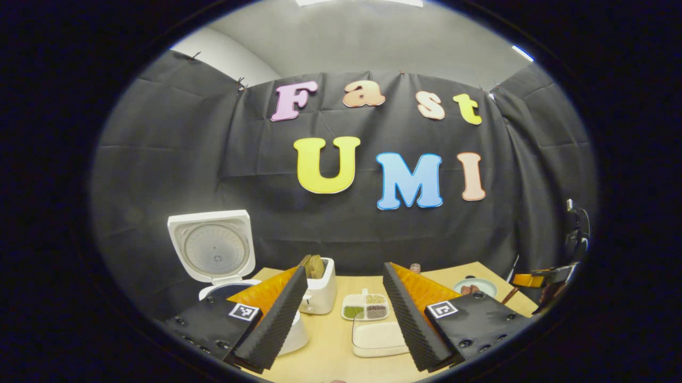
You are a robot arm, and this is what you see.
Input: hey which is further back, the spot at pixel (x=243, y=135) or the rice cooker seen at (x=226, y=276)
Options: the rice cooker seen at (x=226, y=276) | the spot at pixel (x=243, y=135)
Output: the spot at pixel (x=243, y=135)
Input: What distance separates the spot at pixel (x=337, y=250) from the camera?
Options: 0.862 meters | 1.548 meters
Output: 0.862 meters
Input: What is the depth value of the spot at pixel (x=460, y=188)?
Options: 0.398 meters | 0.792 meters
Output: 0.792 meters
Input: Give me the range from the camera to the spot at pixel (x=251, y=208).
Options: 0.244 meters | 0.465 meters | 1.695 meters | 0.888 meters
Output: 0.888 meters
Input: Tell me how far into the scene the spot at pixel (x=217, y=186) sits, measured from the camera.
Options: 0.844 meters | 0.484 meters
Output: 0.844 meters
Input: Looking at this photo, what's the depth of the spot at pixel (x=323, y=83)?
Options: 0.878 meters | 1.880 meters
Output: 0.878 meters
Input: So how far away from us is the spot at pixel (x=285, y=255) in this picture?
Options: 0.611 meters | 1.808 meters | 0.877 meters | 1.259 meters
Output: 0.877 meters
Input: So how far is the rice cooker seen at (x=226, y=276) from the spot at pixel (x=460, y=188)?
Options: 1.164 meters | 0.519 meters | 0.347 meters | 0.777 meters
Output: 1.164 meters
